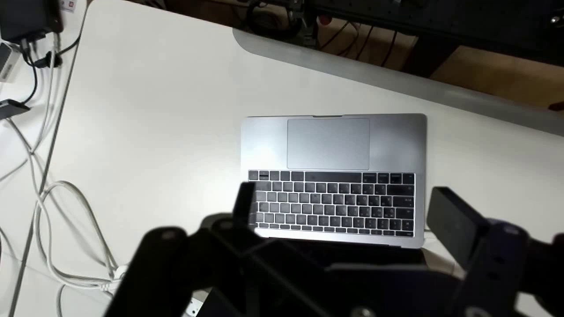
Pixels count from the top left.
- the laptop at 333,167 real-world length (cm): 30
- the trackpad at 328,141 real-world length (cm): 14
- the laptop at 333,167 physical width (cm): 21
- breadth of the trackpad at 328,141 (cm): 8
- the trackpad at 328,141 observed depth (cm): 54
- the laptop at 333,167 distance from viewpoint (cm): 54
